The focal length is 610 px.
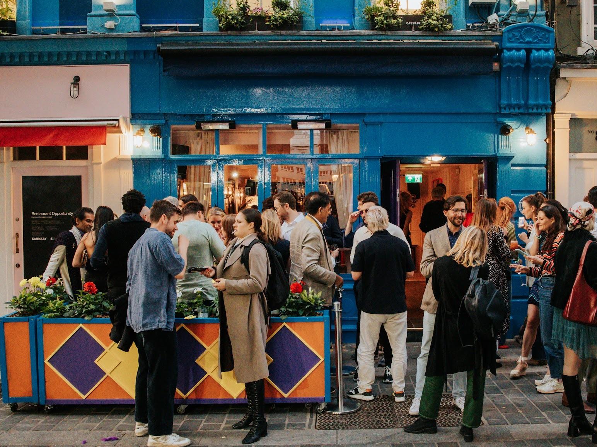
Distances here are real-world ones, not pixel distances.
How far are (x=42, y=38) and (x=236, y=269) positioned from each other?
20.2 feet

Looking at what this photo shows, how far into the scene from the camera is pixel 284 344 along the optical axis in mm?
6121

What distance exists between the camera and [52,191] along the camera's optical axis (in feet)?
32.9

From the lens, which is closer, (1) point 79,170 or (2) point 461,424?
(2) point 461,424

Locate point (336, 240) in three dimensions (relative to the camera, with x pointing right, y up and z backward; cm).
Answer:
(55, -25, -869)

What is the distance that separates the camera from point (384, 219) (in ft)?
20.4

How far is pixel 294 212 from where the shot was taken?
7630 millimetres

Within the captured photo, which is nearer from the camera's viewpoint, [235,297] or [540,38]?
[235,297]

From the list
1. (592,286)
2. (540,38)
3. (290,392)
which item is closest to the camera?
(592,286)

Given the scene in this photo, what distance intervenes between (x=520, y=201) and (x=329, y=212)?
294cm

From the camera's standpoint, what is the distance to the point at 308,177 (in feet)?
31.9

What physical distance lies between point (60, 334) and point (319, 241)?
2788 mm

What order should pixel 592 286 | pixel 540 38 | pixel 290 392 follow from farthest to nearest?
pixel 540 38, pixel 290 392, pixel 592 286

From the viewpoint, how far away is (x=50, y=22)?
10.1 metres

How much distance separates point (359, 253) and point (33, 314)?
346 centimetres

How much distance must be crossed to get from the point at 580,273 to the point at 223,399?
360 cm

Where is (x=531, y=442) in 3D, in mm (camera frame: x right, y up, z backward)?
(2037, -1918, -5186)

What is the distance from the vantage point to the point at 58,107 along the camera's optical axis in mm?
9749

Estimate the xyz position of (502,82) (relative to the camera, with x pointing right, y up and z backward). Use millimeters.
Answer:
(3169, 2207, -9311)

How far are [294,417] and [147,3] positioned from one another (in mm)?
7125

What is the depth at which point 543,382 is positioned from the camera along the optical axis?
21.6ft

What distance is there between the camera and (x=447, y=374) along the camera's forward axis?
5.70 m

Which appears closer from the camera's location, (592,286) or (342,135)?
(592,286)
